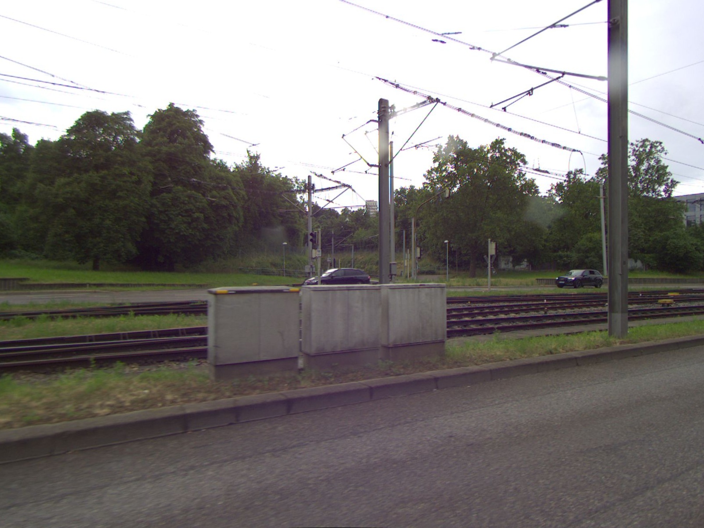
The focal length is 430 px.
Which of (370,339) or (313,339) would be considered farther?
(370,339)

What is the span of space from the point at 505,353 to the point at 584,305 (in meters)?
14.1

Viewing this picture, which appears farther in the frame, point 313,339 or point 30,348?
point 30,348

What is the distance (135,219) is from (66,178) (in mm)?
5036

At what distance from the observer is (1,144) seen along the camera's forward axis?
44.0 meters

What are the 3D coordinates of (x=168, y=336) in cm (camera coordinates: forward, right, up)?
(834, -358, -136)

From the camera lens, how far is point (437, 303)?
268 inches

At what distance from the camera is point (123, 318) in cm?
1135

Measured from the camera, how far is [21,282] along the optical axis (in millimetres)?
21958

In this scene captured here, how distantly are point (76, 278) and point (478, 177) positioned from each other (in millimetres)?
38762

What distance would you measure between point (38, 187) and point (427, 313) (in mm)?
31561

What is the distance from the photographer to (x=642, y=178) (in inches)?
2557

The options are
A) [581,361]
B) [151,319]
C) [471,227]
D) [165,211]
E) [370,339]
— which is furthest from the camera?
[471,227]

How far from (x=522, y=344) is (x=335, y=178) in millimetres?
23852

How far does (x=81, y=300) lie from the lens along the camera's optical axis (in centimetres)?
1614

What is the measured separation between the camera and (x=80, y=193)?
2892 centimetres

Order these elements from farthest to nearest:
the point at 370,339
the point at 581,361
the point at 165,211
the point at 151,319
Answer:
the point at 165,211, the point at 151,319, the point at 581,361, the point at 370,339

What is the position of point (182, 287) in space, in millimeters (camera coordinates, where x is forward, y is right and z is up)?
(25731, -10204, -1322)

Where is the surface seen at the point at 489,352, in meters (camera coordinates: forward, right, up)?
(6.78, 2.13, -1.32)

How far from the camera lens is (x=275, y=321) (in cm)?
538

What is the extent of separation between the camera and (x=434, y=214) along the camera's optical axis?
162 feet

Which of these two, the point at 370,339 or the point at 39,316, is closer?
the point at 370,339

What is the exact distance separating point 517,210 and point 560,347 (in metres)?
45.7
